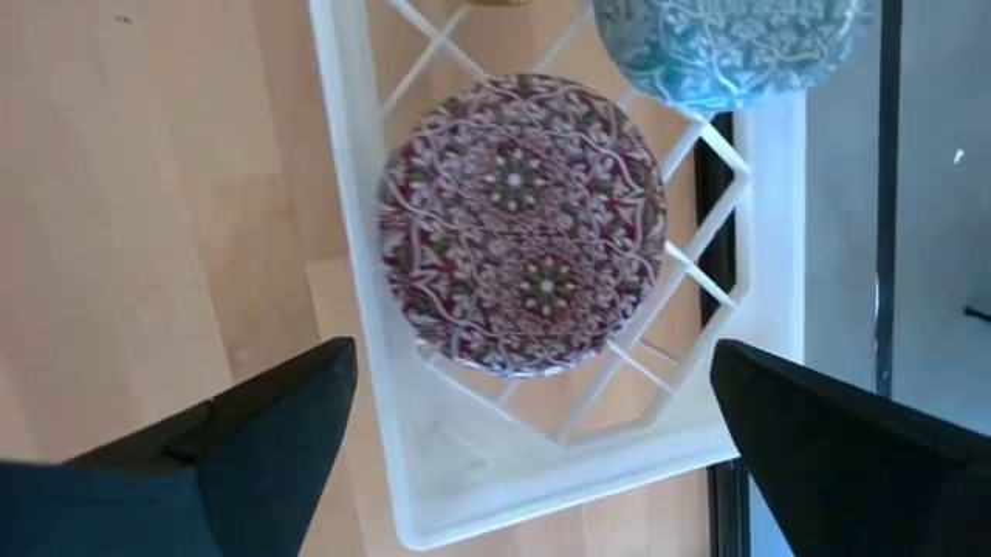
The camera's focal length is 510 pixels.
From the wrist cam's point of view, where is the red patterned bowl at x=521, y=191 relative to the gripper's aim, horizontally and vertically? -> Centering the claw on the red patterned bowl at x=521, y=191 means moving it 0.5 centimetres left and 3.7 centimetres up.
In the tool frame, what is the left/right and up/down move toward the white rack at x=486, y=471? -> Depth aside, aligning with the white rack needs a move of 1.2 centimetres left and 4.9 centimetres down.
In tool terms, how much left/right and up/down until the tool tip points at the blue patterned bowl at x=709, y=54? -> For a straight-on approach to the blue patterned bowl at x=709, y=54, shift the end effector 3.5 centimetres right and 6.3 centimetres up.
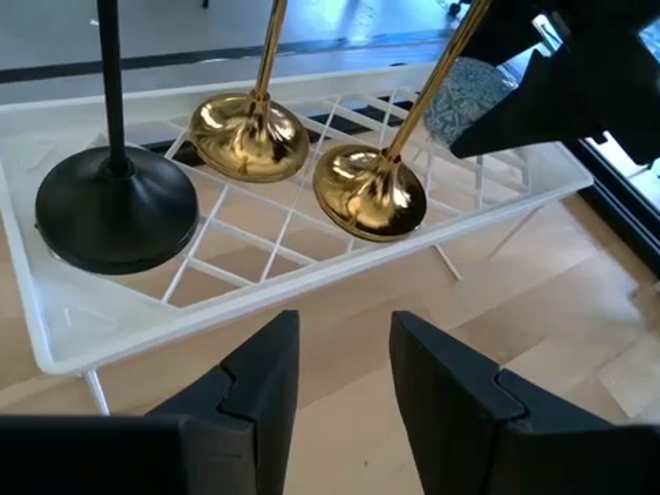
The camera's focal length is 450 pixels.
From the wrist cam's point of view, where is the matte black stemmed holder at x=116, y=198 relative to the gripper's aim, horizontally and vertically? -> Centering the claw on the matte black stemmed holder at x=116, y=198 means moving it 8.7 centimetres left and 1.3 centimetres up.
